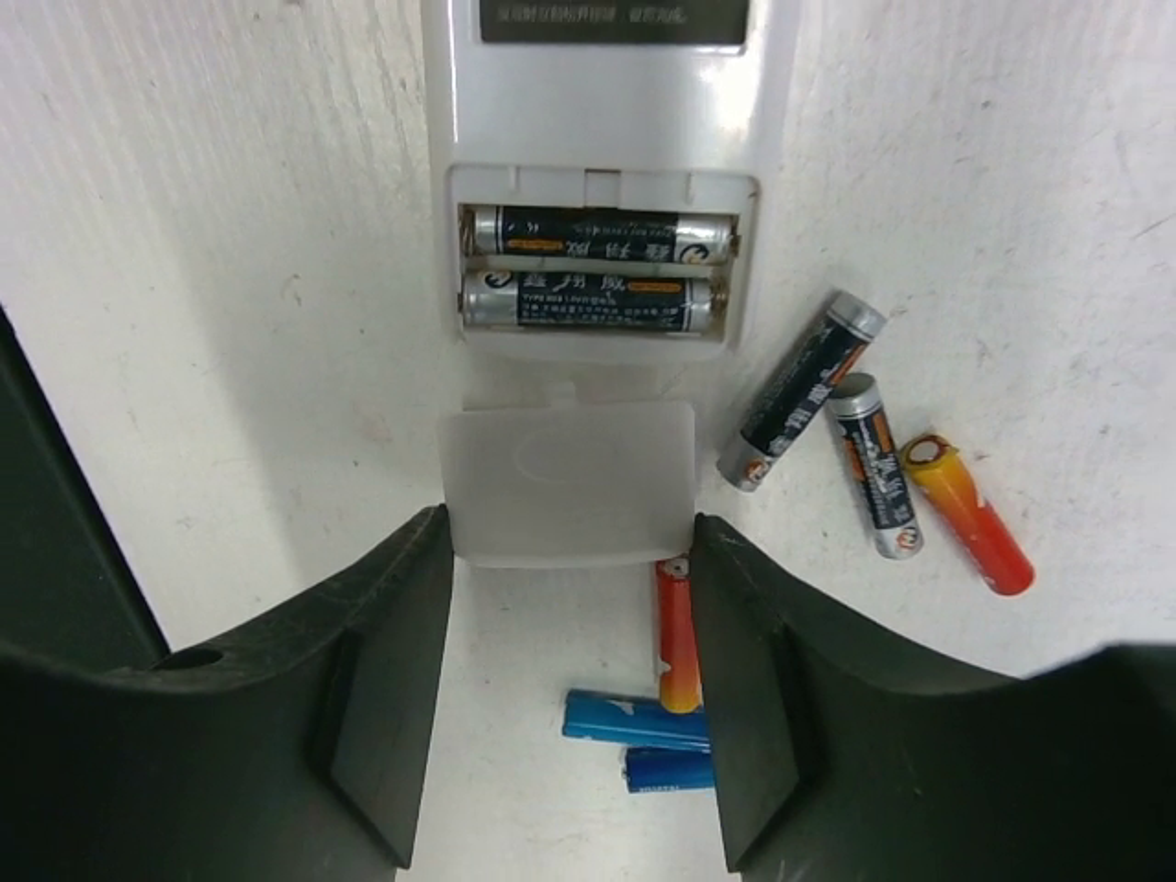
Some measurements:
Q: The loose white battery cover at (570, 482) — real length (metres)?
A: 0.054 metres.
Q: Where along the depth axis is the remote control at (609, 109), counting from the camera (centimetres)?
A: 10.4 centimetres.
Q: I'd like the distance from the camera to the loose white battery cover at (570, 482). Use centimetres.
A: 15.6 centimetres.
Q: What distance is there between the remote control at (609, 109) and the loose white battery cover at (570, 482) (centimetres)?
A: 7.7 centimetres.
